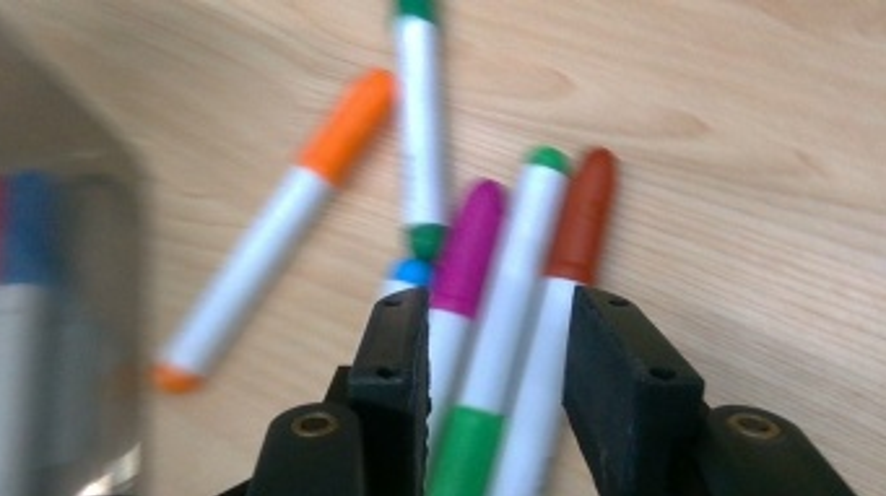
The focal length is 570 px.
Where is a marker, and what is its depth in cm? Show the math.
Position in the image: (315, 175)
Edge pixels: (165, 391), (386, 73)
Apparent span = √((386 − 165)² + (391 − 73)²) = 387 px
Real span ≈ 13.4 cm
Depth = focal length × real span / apparent span = 570 × 13.4 / 387 = 19.7 cm
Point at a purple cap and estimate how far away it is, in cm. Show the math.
Position in the image: (474, 240)
Edge pixels: (451, 309), (488, 179)
Apparent span = √((488 − 451)² + (309 − 179)²) = 135 px
Real span ≈ 4.4 cm
Depth = focal length × real span / apparent span = 570 × 4.4 / 135 = 18.6 cm
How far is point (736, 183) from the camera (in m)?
0.185
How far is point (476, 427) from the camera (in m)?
0.164
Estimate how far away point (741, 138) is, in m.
0.188
